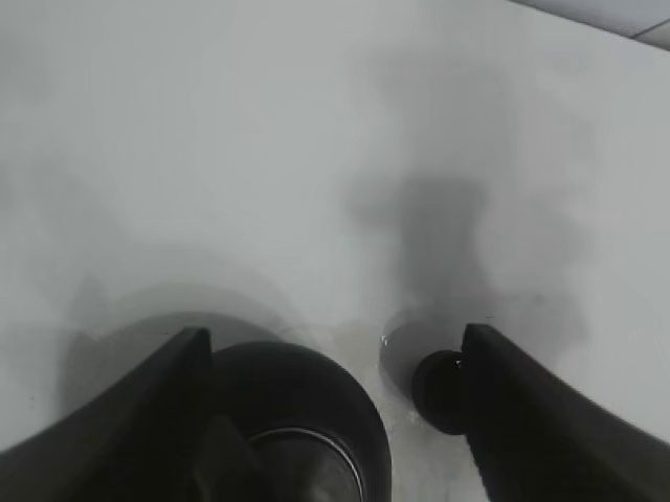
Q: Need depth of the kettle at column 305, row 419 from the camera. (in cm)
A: about 25.6 cm
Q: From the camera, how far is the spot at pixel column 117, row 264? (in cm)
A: about 32.2 cm
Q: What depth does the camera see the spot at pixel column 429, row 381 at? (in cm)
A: about 35.6 cm
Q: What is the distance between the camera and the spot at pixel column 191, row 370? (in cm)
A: about 10.3 cm
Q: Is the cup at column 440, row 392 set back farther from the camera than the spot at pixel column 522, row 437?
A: yes
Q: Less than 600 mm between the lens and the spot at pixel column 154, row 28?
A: yes
